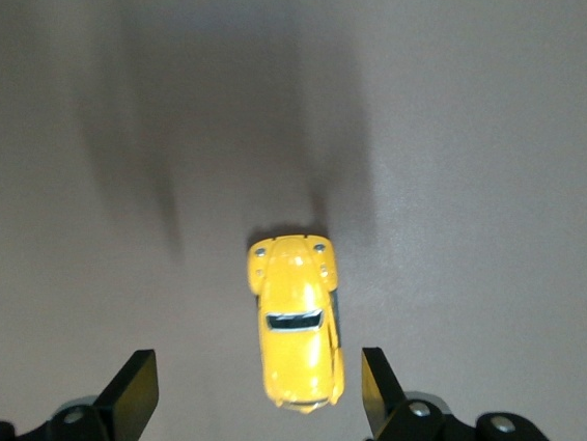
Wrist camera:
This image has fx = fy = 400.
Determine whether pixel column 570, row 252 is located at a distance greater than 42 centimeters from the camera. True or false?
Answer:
false
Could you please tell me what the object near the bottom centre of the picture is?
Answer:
It is a yellow toy car.
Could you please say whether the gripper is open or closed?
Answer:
The gripper is open.
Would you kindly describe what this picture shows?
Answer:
A yellow toy car sits on a plain grey surface between two black gripper fingers, with soft shadows stretching out above it.
